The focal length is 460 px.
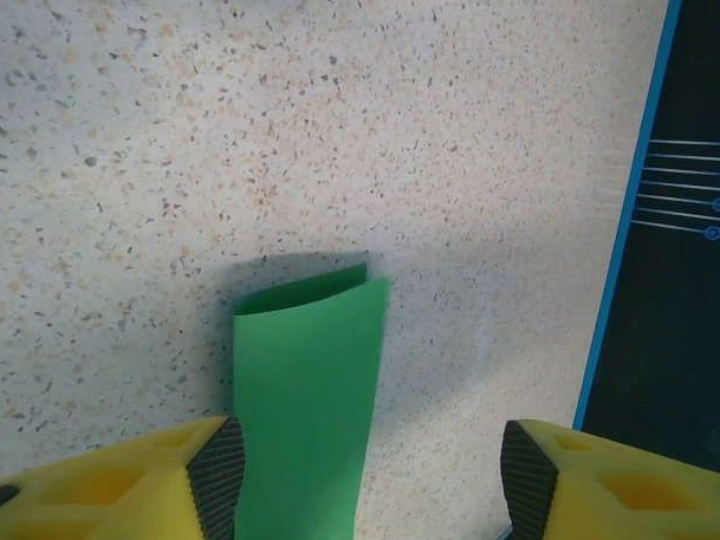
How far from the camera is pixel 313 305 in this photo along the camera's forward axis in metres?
0.213

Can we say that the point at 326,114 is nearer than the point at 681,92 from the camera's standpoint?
Yes

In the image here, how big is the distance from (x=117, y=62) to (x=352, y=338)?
0.157 metres

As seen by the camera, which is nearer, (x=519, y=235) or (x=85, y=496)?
(x=85, y=496)

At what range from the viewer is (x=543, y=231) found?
41.1 centimetres

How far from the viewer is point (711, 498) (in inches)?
2.38

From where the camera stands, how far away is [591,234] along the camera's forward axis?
0.510 m

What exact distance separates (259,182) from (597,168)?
1.354 feet

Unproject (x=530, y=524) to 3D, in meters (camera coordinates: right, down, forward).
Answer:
(0.029, 0.044, 0.078)

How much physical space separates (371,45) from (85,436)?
0.663 feet

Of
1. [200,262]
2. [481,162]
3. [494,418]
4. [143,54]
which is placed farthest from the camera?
[494,418]

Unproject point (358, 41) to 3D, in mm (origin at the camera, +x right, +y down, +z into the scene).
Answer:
(-1, -105, 211)

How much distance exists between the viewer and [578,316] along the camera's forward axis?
1.796 feet

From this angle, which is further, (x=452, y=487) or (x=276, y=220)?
(x=452, y=487)

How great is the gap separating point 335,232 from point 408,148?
6.6 cm

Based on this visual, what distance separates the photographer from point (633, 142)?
21.44 inches

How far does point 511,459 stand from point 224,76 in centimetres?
15.7

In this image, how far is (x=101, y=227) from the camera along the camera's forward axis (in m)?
0.152

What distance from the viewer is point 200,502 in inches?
2.92

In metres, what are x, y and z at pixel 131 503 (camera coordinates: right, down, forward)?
(-0.031, 0.031, 0.061)

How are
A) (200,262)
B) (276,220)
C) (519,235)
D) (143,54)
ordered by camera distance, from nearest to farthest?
(143,54), (200,262), (276,220), (519,235)

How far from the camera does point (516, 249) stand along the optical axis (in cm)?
38.0

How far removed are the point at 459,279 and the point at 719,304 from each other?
47.2 cm
